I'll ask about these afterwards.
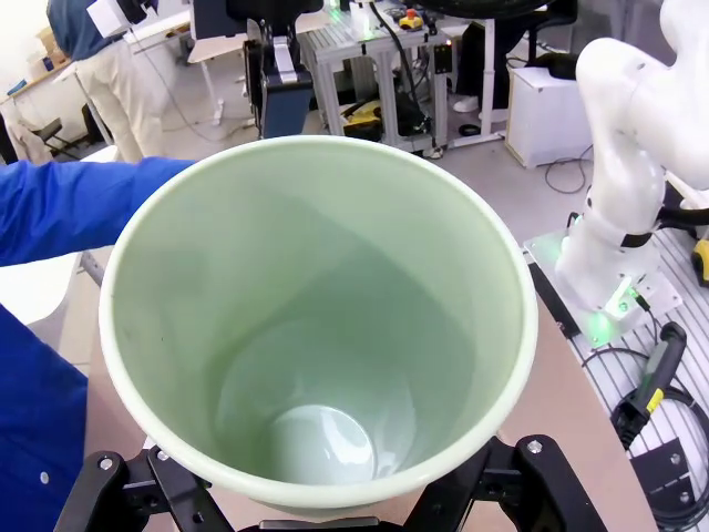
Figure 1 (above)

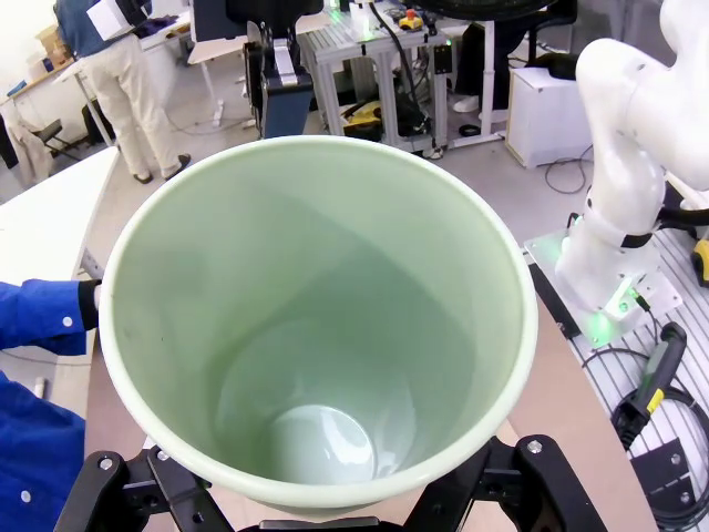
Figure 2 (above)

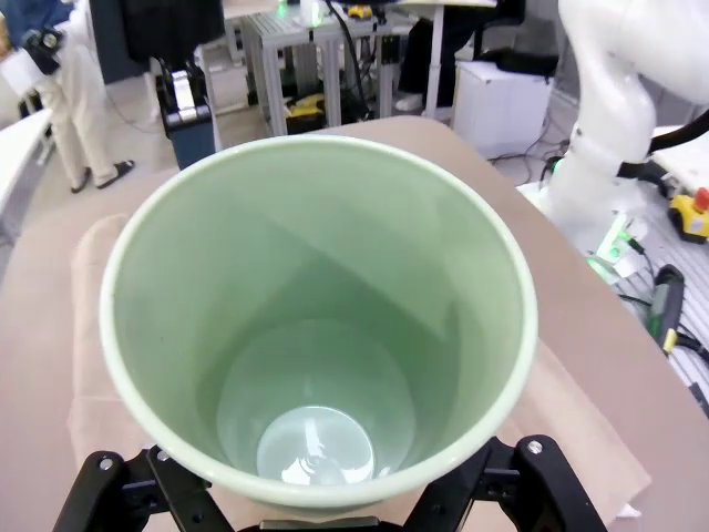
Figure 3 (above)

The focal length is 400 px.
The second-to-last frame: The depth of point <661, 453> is 16 inches.
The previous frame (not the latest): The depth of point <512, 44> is 73 inches.
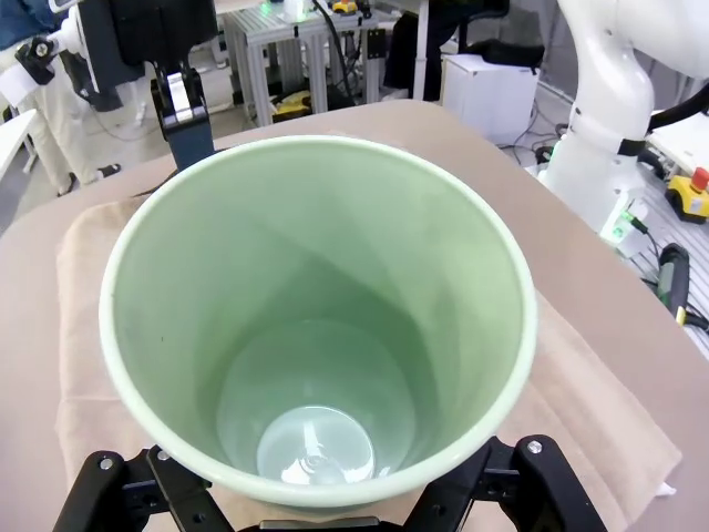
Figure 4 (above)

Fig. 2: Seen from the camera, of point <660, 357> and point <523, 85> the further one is point <523, 85>.
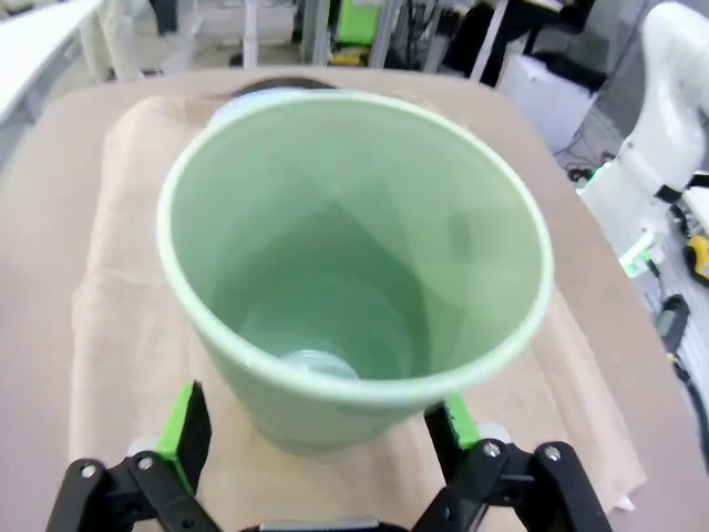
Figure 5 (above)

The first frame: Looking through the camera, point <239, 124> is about 108 inches away.
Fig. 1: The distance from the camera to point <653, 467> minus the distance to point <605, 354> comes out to -5 inches.
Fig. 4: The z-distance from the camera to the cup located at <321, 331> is 6 inches.
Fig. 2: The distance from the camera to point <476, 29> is 71 inches.
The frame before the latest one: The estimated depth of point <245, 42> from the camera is 60 inches.
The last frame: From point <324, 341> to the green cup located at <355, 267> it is 2 inches.
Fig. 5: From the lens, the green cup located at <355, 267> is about 6 inches away.
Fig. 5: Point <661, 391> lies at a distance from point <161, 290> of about 16 inches.
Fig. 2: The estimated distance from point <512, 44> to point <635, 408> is 84 inches.
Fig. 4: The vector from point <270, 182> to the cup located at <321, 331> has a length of 3 inches.
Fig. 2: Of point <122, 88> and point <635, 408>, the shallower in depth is point <635, 408>.
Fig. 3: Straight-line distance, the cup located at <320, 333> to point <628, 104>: 19 inches.
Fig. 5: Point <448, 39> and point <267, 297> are 75 inches apart.
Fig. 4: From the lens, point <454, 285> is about 5 inches away.
